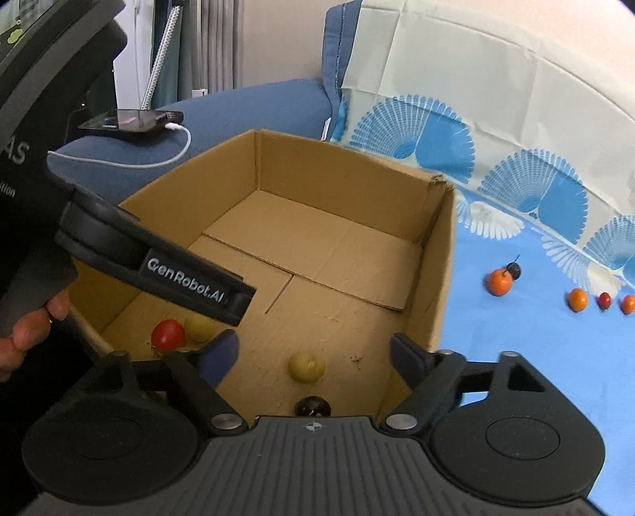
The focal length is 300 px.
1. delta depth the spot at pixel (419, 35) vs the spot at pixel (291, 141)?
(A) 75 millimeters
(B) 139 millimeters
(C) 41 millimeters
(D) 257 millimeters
A
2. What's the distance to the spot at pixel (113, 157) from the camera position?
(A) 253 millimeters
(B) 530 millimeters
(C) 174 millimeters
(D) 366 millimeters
A
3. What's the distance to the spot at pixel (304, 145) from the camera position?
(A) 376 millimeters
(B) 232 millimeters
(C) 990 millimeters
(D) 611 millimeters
A
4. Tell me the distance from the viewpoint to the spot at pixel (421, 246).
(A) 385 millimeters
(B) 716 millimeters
A
